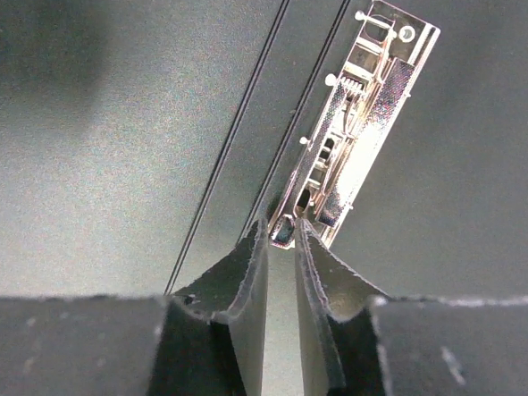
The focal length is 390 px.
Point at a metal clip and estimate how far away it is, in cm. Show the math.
Position in the image: (396, 38)
Edge pixels: (288, 248), (403, 11)
Apparent span = √((403 − 288)² + (248 − 11)²) = 263 px
True span ≈ 10.1 cm
Depth = focal length × true span ÷ apparent span = 390 × 10.1 ÷ 263 = 15.0 cm
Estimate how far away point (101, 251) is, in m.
0.161
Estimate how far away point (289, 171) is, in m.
0.154
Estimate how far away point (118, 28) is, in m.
0.137
